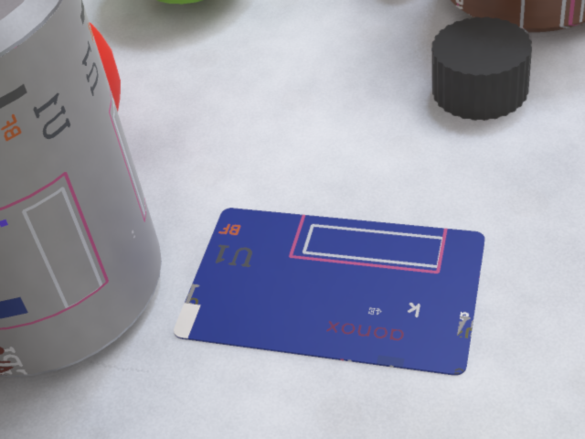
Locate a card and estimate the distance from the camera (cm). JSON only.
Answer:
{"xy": [337, 290], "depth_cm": 28.4}

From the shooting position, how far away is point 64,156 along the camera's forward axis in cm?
23.1

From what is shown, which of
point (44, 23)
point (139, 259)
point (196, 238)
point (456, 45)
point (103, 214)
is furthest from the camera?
point (456, 45)

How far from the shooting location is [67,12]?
0.22 m

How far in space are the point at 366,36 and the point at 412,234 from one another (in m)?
0.11

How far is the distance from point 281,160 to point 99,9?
0.14m

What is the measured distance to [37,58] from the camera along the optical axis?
213 mm

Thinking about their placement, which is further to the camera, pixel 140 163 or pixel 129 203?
pixel 140 163

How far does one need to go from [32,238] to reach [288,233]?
0.301 feet

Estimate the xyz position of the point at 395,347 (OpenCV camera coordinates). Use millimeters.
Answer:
(29, 36, 267)

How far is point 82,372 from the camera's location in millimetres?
274

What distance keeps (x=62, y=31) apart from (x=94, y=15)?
19.7 centimetres

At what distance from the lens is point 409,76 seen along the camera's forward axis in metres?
0.35

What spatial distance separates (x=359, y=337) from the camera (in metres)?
0.27

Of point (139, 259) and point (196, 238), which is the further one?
point (196, 238)

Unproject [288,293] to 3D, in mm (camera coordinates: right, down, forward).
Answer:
(-1, 22, 285)

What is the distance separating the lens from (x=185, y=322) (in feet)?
0.93

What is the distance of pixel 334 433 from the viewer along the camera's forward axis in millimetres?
251
